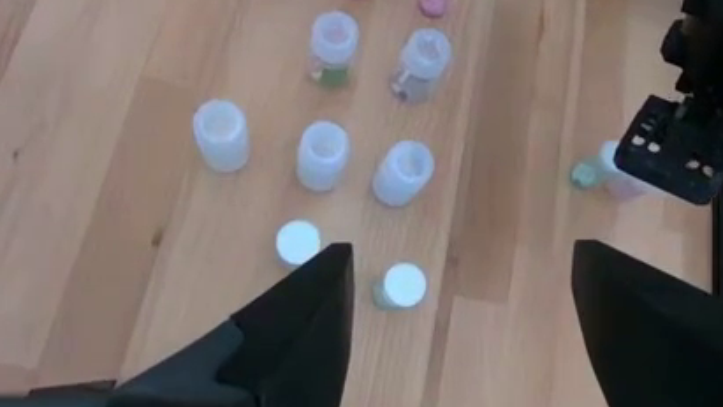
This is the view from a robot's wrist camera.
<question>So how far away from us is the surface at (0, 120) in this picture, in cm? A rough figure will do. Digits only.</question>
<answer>45</answer>
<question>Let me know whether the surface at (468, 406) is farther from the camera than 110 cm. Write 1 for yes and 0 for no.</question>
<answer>0</answer>
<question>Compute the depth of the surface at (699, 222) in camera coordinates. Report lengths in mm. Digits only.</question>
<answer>512</answer>
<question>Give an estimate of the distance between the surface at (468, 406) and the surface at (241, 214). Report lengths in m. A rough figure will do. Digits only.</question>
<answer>0.23</answer>
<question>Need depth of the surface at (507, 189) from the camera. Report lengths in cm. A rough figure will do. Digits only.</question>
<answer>49</answer>
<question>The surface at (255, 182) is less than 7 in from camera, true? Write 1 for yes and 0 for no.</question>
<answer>0</answer>
